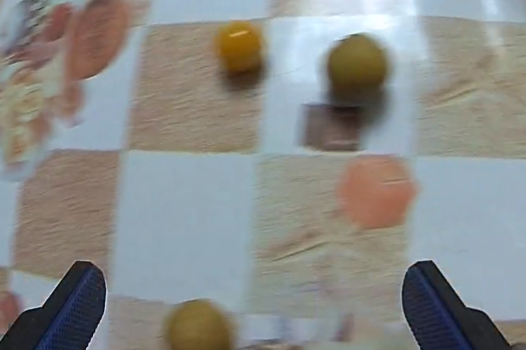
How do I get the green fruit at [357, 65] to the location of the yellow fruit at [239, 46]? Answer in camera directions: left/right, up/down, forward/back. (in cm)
left: 4.5, up: 1.2 and forward: 2.0
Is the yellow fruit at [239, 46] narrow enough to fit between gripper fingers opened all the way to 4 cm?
Yes
